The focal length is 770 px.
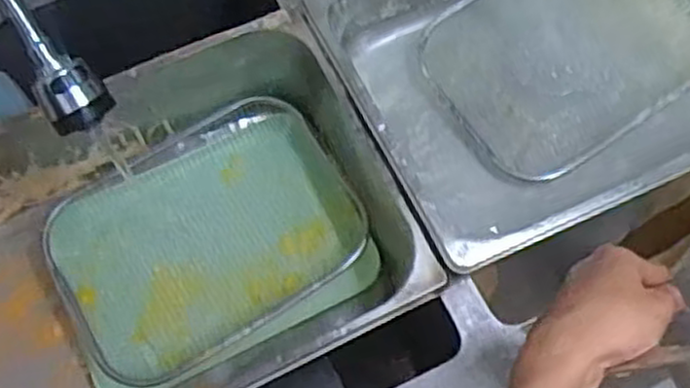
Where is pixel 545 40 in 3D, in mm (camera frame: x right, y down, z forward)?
(220, -169, 843)

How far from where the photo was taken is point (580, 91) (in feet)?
2.69

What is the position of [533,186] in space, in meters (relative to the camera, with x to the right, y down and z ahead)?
(0.193, -0.008, 0.789)

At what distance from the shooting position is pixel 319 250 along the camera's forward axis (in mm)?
814

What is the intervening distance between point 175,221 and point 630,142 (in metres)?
0.49

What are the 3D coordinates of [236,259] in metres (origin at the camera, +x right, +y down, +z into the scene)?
(-0.116, 0.069, 0.818)

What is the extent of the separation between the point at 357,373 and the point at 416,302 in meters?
0.30

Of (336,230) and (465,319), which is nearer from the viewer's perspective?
(465,319)

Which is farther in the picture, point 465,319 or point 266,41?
point 266,41

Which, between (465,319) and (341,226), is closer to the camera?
(465,319)

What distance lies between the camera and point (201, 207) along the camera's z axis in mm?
838

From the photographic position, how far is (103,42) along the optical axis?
0.86 m

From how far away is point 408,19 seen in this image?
856mm

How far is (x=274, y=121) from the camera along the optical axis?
0.86 meters

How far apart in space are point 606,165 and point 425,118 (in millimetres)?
193

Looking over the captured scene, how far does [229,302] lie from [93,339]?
136 millimetres

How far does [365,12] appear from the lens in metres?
0.83

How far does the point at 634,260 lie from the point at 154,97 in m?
0.51

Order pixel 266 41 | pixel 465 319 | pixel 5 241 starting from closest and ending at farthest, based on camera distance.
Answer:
pixel 465 319 < pixel 266 41 < pixel 5 241

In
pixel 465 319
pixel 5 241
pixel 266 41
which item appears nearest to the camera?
pixel 465 319

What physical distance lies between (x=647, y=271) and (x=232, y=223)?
45.8 centimetres

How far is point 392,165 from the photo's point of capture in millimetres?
690

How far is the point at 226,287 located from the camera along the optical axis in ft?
2.64
